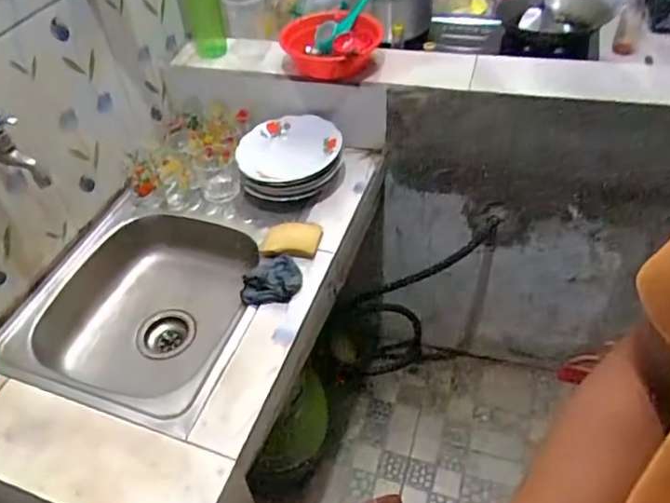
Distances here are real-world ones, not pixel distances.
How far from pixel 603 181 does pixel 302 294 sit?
67.2 centimetres

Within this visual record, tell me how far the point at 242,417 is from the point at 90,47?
691mm

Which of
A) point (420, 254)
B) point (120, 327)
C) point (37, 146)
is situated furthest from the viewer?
point (420, 254)

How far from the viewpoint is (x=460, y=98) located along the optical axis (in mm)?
1078

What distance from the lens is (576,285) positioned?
1378mm

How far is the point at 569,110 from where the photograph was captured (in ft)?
3.619

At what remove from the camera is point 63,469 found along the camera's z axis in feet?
2.461

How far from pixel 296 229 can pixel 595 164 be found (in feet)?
2.036

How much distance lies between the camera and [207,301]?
3.556ft

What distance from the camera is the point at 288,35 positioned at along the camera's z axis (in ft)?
4.018

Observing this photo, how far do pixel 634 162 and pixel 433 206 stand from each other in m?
0.403

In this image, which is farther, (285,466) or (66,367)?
(285,466)

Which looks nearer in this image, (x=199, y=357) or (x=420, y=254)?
(x=199, y=357)

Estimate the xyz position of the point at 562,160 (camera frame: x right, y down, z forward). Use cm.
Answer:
(45.7, -18.3, 117.1)

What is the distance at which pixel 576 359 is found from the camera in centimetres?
152.9

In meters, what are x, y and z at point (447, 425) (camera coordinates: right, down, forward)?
(0.287, 0.446, 1.501)

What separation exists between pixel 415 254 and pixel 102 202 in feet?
2.374

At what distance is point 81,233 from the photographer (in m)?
1.059

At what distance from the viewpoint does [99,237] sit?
42.46 inches

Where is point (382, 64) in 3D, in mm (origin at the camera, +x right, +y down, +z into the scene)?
(94, -368, 1120)

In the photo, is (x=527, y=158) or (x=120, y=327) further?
(x=527, y=158)

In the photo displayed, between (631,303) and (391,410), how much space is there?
2.083 ft

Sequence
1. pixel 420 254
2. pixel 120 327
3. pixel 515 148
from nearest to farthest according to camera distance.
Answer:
pixel 120 327 < pixel 515 148 < pixel 420 254
